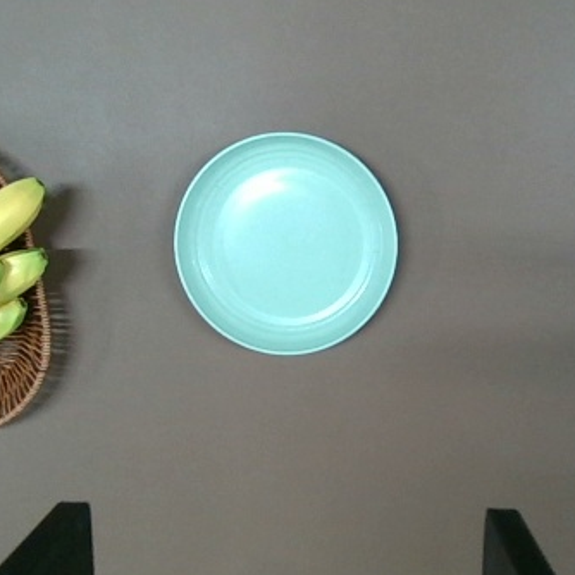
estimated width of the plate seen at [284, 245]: 7.8 inches
